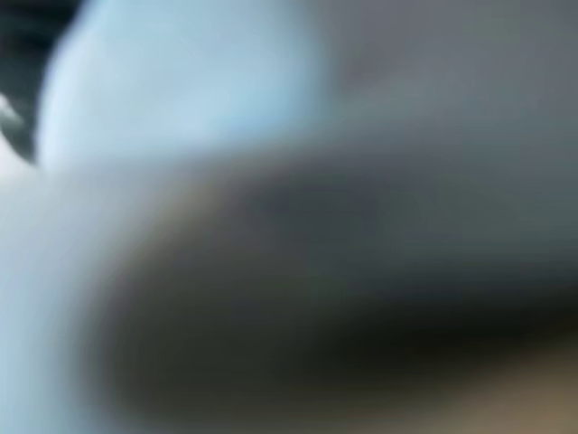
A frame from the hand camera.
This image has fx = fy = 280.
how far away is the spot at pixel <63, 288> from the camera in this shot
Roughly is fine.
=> Its depth is about 5 cm.
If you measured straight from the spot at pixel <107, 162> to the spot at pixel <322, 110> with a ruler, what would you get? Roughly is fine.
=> Roughly 5 cm.
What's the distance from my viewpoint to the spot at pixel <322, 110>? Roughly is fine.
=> The spot at pixel <322, 110> sits about 6 cm away.
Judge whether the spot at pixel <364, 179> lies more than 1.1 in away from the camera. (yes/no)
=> yes
